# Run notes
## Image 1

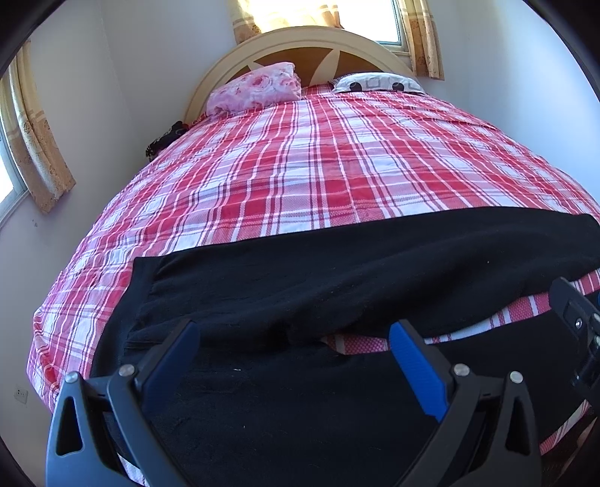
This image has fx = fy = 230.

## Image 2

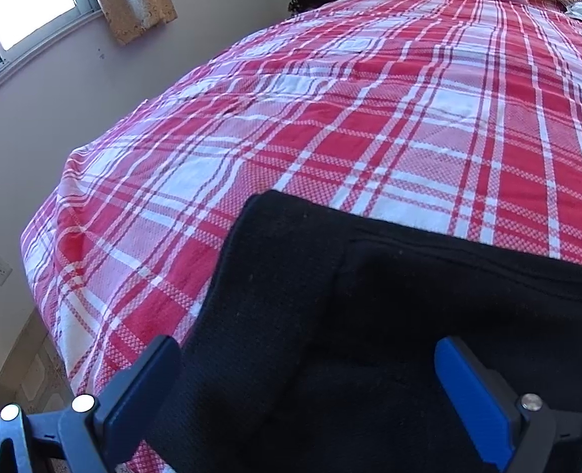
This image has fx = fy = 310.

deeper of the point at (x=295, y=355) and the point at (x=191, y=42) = point at (x=191, y=42)
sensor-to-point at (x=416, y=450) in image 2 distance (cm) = 8.2
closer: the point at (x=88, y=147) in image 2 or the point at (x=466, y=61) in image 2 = point at (x=466, y=61) in image 2
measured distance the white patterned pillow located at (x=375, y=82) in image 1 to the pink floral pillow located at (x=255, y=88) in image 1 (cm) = 70.3
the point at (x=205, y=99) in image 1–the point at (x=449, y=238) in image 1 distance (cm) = 184.0
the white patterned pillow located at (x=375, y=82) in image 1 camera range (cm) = 101.2
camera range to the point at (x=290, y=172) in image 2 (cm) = 19.8
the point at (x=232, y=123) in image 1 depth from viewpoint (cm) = 89.7
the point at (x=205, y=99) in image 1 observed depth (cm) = 135.6
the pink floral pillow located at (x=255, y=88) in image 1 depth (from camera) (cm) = 97.3
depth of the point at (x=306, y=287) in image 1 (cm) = 21.5
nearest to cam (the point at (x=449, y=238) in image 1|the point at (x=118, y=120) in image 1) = point at (x=449, y=238) in image 1
